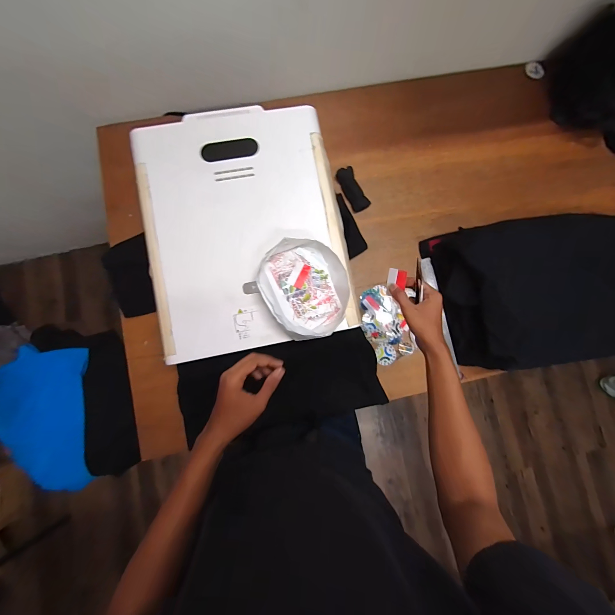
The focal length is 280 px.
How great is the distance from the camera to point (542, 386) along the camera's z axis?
155.4 cm

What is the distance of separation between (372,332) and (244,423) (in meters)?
0.432

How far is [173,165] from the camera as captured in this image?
582 millimetres

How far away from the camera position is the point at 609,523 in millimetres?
1479

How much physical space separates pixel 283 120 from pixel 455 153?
0.536m

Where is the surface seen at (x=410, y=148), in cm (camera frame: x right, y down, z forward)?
(30.9, -47.6, 82.6)

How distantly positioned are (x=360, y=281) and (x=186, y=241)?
1.450 ft

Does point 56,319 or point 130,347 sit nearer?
point 130,347

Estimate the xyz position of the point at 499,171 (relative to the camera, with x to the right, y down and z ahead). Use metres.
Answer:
(0.555, -0.392, 0.797)

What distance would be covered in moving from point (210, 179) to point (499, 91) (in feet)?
3.033

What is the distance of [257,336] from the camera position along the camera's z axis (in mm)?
554

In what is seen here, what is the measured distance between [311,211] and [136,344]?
21.04 inches

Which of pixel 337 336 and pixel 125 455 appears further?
pixel 125 455

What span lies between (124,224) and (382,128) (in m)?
0.779

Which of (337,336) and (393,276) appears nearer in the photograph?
(393,276)

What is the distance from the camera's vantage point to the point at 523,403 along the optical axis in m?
1.517

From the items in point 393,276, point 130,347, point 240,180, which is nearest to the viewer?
point 393,276

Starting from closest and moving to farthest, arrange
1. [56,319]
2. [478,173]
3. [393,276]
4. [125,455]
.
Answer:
[393,276], [478,173], [125,455], [56,319]

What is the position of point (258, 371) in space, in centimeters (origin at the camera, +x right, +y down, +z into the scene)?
(-8.7, 11.4, 49.1)

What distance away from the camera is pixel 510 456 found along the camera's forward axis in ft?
4.884

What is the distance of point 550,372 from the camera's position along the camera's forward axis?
1.576m

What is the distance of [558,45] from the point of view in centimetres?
83.3

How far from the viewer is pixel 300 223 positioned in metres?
0.582
